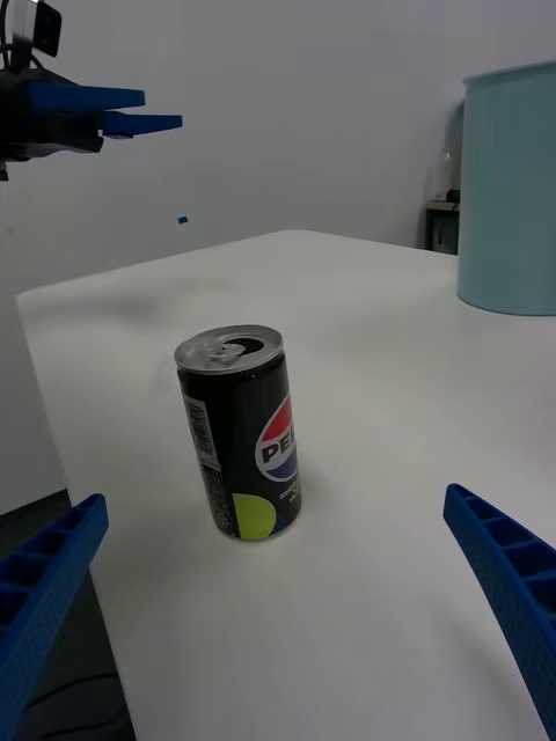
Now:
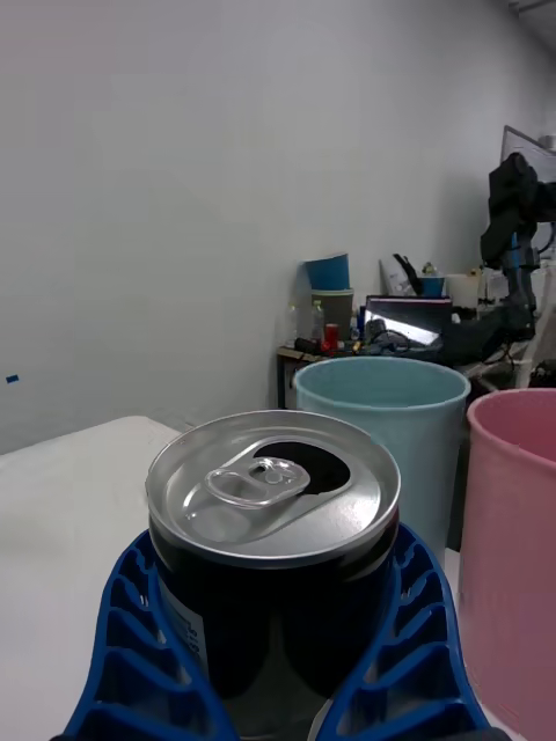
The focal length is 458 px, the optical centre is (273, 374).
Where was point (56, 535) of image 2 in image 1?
[238, 283]
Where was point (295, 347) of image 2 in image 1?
[447, 199]
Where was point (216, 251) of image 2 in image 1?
[365, 89]
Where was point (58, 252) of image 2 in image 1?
[215, 94]
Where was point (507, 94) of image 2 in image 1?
out of view
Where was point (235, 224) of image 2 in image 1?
[387, 55]
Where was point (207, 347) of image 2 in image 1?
[355, 197]
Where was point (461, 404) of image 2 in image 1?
out of view
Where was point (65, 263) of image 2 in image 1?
[222, 105]
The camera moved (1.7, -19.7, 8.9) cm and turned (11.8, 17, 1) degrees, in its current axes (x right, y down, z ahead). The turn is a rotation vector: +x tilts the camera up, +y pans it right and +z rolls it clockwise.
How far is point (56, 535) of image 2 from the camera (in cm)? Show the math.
In image 1: (238, 283)
Lens distortion: small
With the camera's turn undone = (238, 283) rotated by (-11.8, -17, -1) degrees = (95, 378)
Shift in y = 378 - 535 = -157 px
Pixels from centre = 378 - 374 = 4 px
Depth = (focal length * move down - pixels from centre * move ahead) / shift = (458 * (-19.7) - 4 * 8.9) / (-157) = (-9022.6 - 35.6) / (-157) = -9058.2 / (-157) = 57.7 cm
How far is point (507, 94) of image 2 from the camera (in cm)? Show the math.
In image 1: out of view, so can't triangulate
Depth ≈ 342.6 cm
